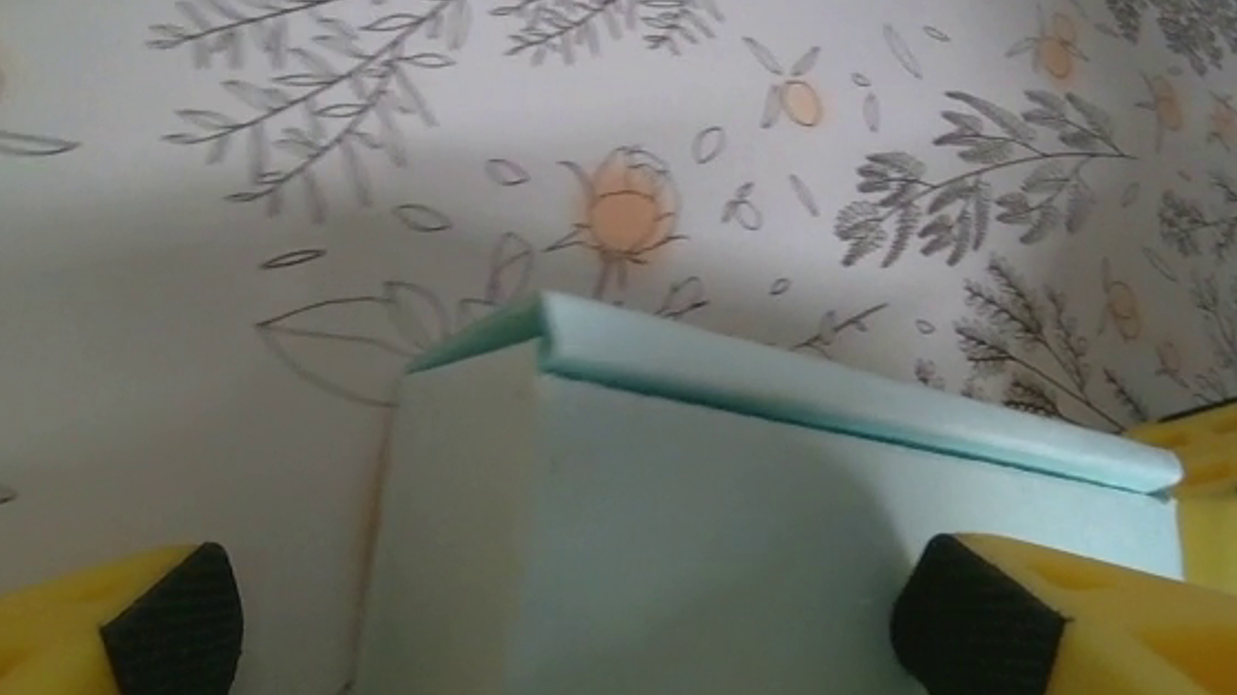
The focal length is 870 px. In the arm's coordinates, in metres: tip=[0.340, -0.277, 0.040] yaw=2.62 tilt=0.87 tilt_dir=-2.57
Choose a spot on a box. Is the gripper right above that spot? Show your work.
Box: pixel (733, 596)
Where the gripper would land: (579, 582)
Gap right in the image ≈ 0.010 m
Gap up in the image ≈ -0.001 m
Image right, in the arm's axes = (cos(yaw), sin(yaw)) = (cos(2.62), sin(2.62)) = (-0.867, 0.498)
Image up, in the arm's axes = (-sin(yaw), cos(yaw)) = (-0.498, -0.867)
Move = gap right * image right + gap up * image up = 0.010 * (-0.867, 0.498) + (-0.001) * (-0.498, -0.867) = (-0.008, 0.006) m
New position = tip + move = (0.340, -0.277) + (-0.008, 0.006) = (0.332, -0.271) m
Distance to move = sqrt((-0.008)^2 + 0.006^2) = 0.010 m
Lined up (within 0.02 m)? 0.010 < 0.02, so yes
